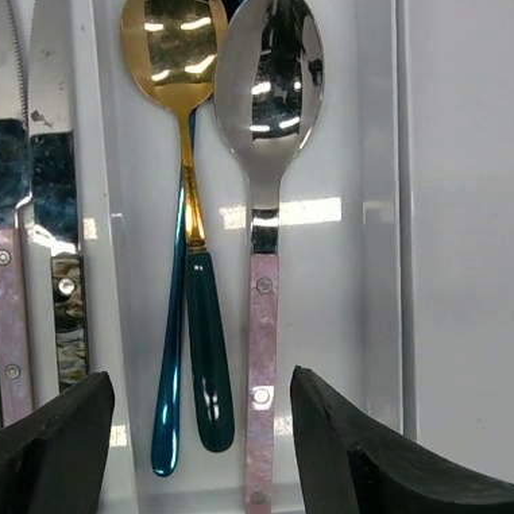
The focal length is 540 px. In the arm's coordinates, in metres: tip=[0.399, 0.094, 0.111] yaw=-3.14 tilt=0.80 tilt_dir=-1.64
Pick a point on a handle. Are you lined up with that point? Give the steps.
Handle: at (212, 390)
Where the gripper would land if lowered vertically: (195, 350)
Error right in the picture ≈ 0.007 m
Error up in the picture ≈ -0.017 m
Picture right, in the arm's axes = (cos(yaw), sin(yaw)) = (cos(-3.14), sin(-3.14)) = (-1.000, -0.002)
Picture up, in the arm's axes = (-sin(yaw), cos(yaw)) = (0.002, -1.000)
Move = error right · picture right + error up · picture up = 0.007 · (-1.000, -0.002) + (-0.017) · (0.002, -1.000) = (-0.007, 0.017) m
Target = tip + move = (0.399, 0.094) + (-0.007, 0.017) = (0.392, 0.111) m
Length of the move = √((-0.007)² + 0.017²) = 0.018 m
Lined up (within 0.02 m)? 0.018 < 0.02, so yes
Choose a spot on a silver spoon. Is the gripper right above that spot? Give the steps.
Silver spoon: at (269, 64)
Where the gripper would land if lowered vertically: (195, 350)
Error right in the picture ≈ 0.028 m
Error up in the picture ≈ 0.106 m
Picture right, in the arm's axes = (cos(yaw), sin(yaw)) = (cos(-3.14), sin(-3.14)) = (-1.000, -0.002)
Picture up, in the arm's axes = (-sin(yaw), cos(yaw)) = (0.002, -1.000)
Move = error right · picture right + error up · picture up = 0.028 · (-1.000, -0.002) + 0.106 · (0.002, -1.000) = (-0.028, -0.106) m
Target = tip + move = (0.399, 0.094) + (-0.028, -0.106) = (0.371, -0.012) m
Length of the move = √((-0.028)² + (-0.106)²) = 0.110 m
Lined up (within 0.02 m)? 0.110 ≥ 0.02, so no
